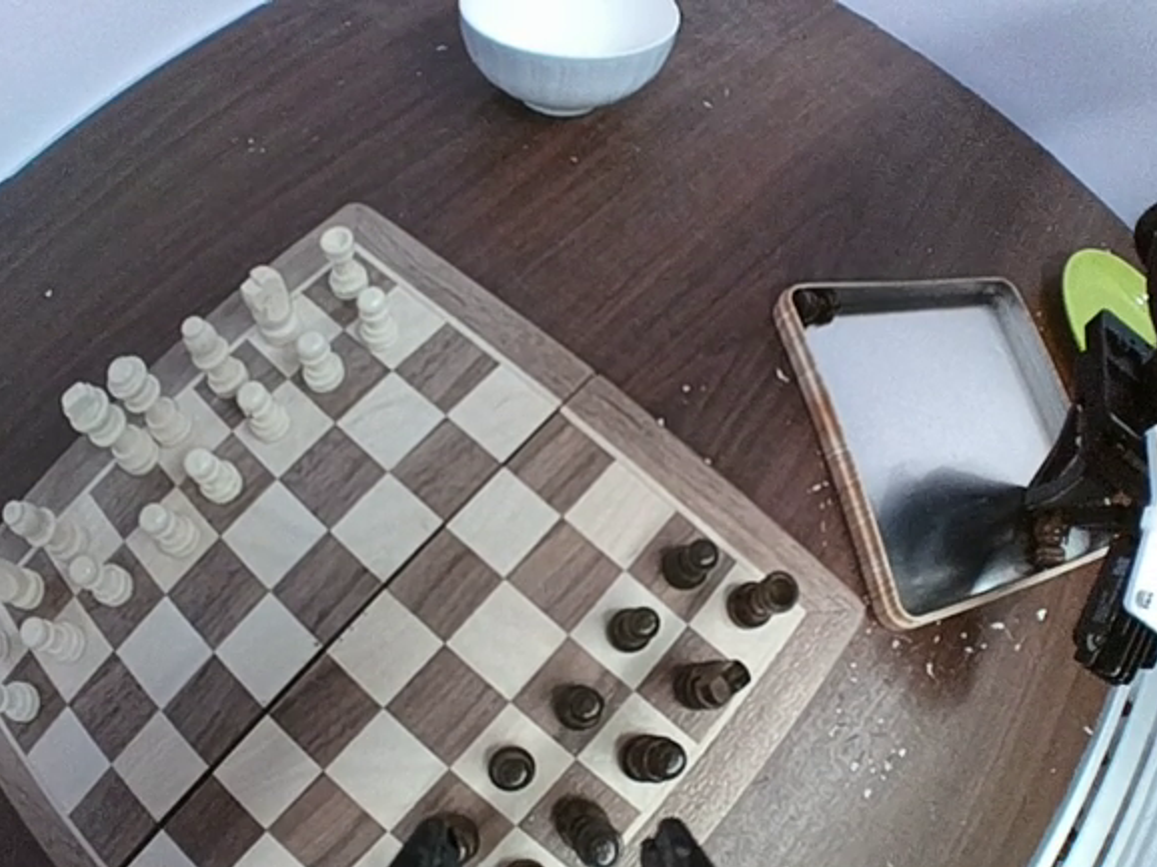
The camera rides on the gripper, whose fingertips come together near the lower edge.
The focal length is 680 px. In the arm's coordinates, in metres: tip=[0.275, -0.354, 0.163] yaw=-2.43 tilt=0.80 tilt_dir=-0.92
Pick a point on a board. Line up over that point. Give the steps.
Board: at (301, 689)
Where the gripper would land: (526, 796)
Error right in the picture ≈ -0.078 m
Error up in the picture ≈ 0.033 m
Picture right, in the arm's axes = (cos(yaw), sin(yaw)) = (cos(-2.43), sin(-2.43)) = (-0.757, -0.653)
Picture up, in the arm's axes = (-sin(yaw), cos(yaw)) = (0.653, -0.757)
Move = error right × picture right + error up × picture up = -0.078 × (-0.757, -0.653) + 0.033 × (0.653, -0.757) = (0.081, 0.026) m
Goal = tip + move = (0.275, -0.354) + (0.081, 0.026) = (0.356, -0.328) m
Distance to move = √(0.081² + 0.026²) = 0.085 m
Already lined up (within 0.02 m)? 0.085 ≥ 0.02, so no
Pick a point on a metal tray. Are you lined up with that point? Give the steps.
Metal tray: at (929, 379)
Where the gripper would land: (526, 796)
Error right in the picture ≈ 0.202 m
Error up in the picture ≈ 0.185 m
Picture right, in the arm's axes = (cos(yaw), sin(yaw)) = (cos(-2.43), sin(-2.43)) = (-0.757, -0.653)
Picture up, in the arm's axes = (-sin(yaw), cos(yaw)) = (0.653, -0.757)
Move = error right × picture right + error up × picture up = 0.202 × (-0.757, -0.653) + 0.185 × (0.653, -0.757) = (-0.032, -0.272) m
Goal = tip + move = (0.275, -0.354) + (-0.032, -0.272) = (0.243, -0.626) m
Distance to move = √((-0.032)² + (-0.272)²) = 0.274 m
Lined up (within 0.02 m)? 0.274 ≥ 0.02, so no
